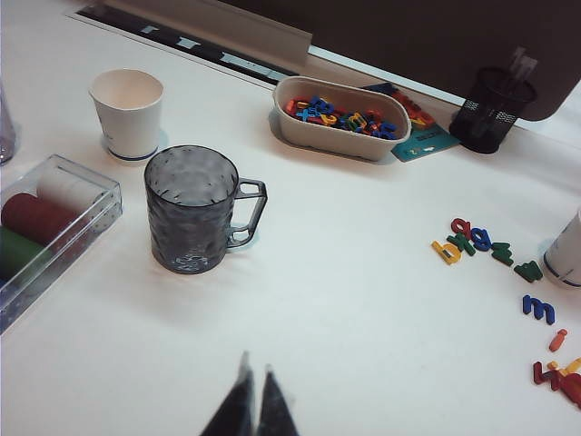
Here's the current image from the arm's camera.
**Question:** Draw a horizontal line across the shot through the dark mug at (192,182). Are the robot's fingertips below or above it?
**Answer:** The robot's fingertips appear below the dark mug at (192,182) in the shot.

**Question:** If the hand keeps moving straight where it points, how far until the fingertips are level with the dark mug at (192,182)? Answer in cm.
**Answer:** Roughly 29.4 centimeters ahead of the tips.

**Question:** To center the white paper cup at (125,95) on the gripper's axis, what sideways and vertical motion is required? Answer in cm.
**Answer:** Shift 18.7 centimeters left and 4.4 centimeters down.

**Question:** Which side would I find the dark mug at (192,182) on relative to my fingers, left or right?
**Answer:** The dark mug at (192,182)? left.

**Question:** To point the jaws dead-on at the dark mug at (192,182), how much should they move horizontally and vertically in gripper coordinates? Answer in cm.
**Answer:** You'd move 9.7 centimeters left and 9.9 centimeters down.

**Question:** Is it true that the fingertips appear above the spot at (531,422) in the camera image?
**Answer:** Yes.

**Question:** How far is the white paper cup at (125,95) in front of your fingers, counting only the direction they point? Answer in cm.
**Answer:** 39.5 centimeters ahead.

